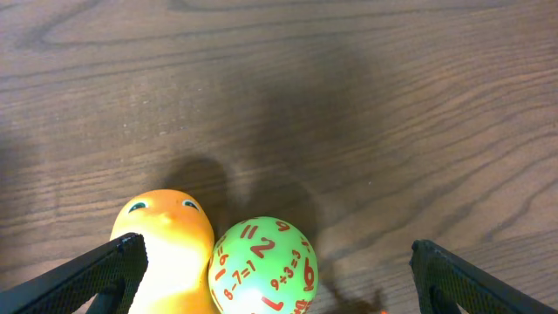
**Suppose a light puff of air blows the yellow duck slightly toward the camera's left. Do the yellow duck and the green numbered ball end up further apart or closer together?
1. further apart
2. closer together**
1. further apart

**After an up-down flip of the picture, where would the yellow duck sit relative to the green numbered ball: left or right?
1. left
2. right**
1. left

